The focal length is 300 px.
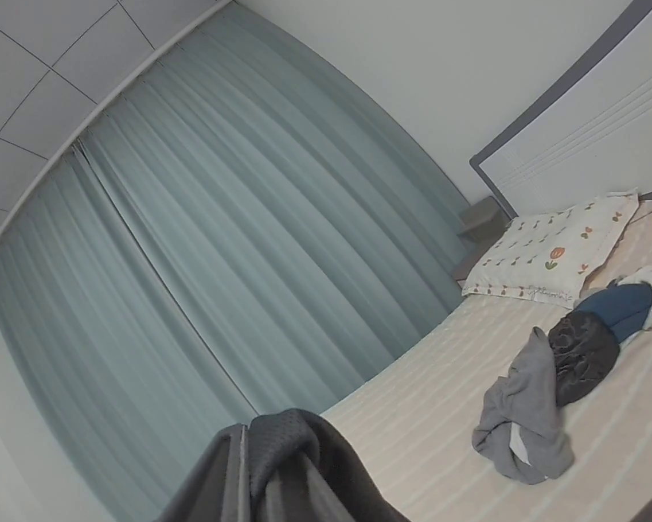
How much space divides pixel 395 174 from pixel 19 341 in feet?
10.022

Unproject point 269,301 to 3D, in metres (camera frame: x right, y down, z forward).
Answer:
(-0.307, 0.223, 1.611)

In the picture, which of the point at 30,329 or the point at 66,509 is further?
the point at 30,329

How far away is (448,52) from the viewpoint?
3.445 ft

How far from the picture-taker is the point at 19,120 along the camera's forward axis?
3.829ft

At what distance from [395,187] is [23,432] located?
3094 mm

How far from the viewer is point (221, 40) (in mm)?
1766

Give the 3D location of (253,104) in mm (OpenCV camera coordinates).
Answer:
(-413, -992, 1721)

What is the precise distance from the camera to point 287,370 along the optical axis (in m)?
1.578

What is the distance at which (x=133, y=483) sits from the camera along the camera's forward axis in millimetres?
1465

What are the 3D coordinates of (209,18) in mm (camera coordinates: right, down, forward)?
(-762, -1879, 1777)

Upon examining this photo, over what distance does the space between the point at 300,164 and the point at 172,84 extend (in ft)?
3.711

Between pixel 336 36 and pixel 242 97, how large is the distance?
68.8cm

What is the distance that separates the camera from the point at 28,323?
60.32 inches

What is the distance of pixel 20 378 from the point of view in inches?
57.52

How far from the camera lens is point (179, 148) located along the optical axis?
5.510 ft

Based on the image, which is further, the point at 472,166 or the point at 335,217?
the point at 335,217

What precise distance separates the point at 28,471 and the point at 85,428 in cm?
56.6

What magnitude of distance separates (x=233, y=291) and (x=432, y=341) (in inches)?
41.36

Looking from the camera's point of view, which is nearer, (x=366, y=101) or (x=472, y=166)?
(x=472, y=166)

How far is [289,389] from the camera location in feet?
5.144
